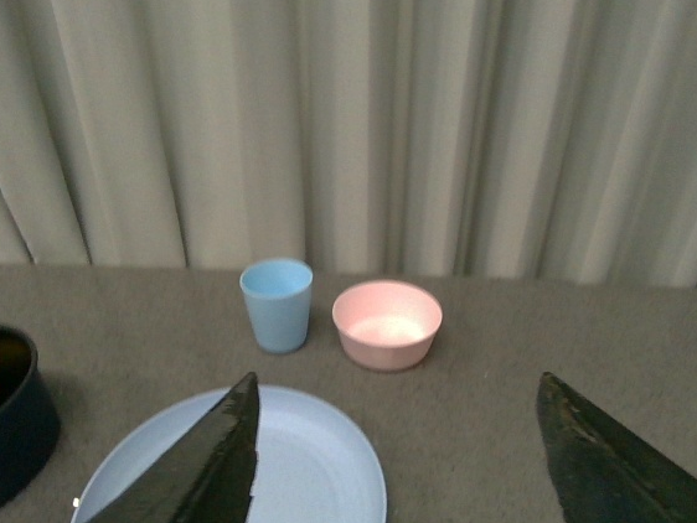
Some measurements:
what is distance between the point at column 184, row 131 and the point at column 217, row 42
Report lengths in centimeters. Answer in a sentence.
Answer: In the real scene, the point at column 184, row 131 and the point at column 217, row 42 are separated by 12.2 centimeters, point to point.
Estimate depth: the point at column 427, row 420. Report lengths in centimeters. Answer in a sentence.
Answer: Relative to the camera, the point at column 427, row 420 sits at a depth of 46.1 centimeters.
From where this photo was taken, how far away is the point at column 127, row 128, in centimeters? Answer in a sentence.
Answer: From the viewpoint of this photo, the point at column 127, row 128 is 60.6 centimeters away.
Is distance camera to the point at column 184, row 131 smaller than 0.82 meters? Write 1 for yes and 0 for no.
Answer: 1
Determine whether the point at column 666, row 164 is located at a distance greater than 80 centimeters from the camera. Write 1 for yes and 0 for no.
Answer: 0
